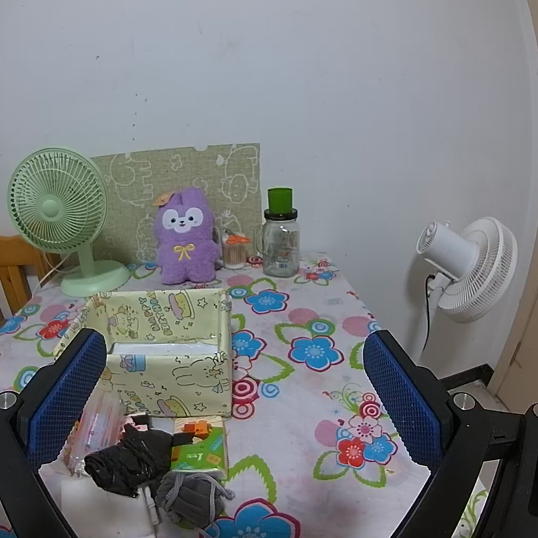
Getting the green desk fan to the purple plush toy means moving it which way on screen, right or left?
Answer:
Right.
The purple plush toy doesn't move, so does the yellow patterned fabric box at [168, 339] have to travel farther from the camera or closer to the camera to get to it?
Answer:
Farther.
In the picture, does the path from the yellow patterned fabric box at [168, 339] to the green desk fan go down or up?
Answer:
Up.
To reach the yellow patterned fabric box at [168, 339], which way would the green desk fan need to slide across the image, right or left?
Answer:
Right.
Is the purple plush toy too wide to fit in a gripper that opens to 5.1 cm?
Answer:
Yes.
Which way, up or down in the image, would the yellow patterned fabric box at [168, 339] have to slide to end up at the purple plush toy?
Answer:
Up.
